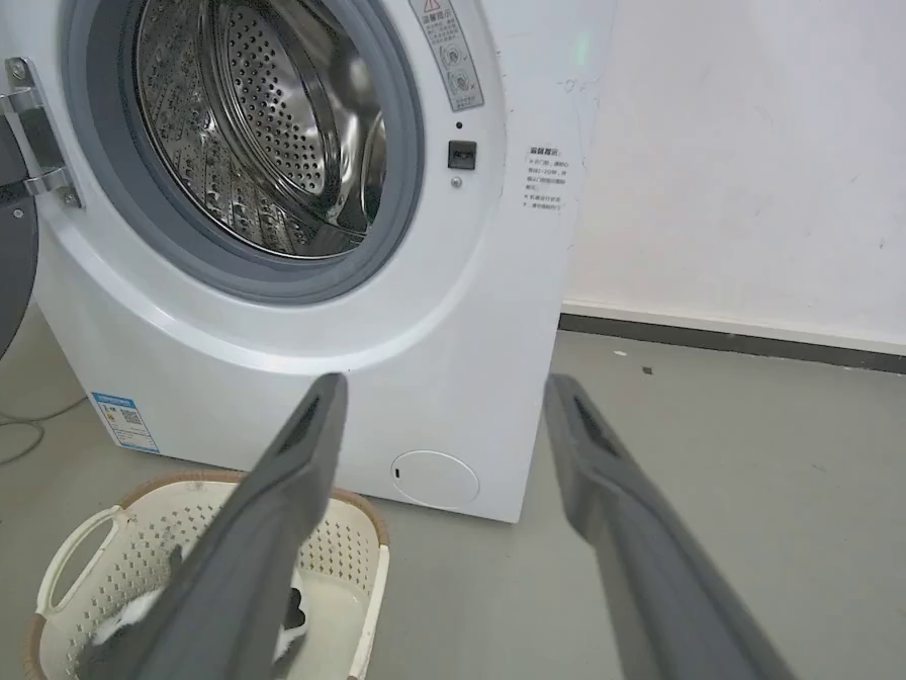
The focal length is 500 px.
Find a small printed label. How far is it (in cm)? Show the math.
Position in the image: (547, 168)
Endpoints: (543, 211), (549, 146)
Apparent size = √((549 - 543)² + (211 - 146)²) = 65 px
True size ≈ 4.7 cm
Depth = focal length × true size / apparent size = 500 × 4.7 / 65 = 36.2 cm
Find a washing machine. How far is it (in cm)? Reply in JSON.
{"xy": [273, 175], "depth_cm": 84.1}
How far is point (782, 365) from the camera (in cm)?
97.9
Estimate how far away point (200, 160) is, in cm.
75.5
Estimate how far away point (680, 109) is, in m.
0.778
